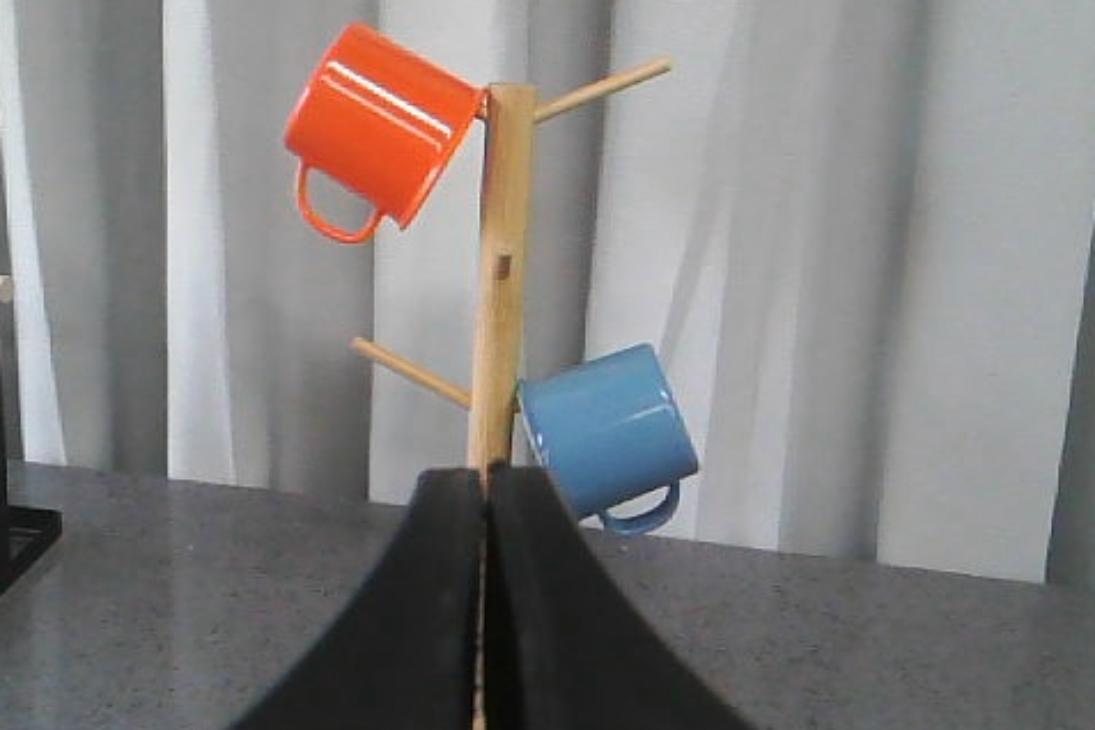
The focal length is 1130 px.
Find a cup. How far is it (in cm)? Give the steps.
Position in the image: (382, 118)
Opposite edges: (300, 100), (436, 181)
Size in pixels = sqrt((436 - 300)^2 + (181 - 100)^2) = 158 px
Actual size: about 6.8 cm
Depth = focal length * actual size / size in pixels = 1130 * 6.8 / 158 = 48.6 cm
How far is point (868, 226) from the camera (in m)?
0.650
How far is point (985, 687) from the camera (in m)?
0.575
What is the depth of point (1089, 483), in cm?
66.9
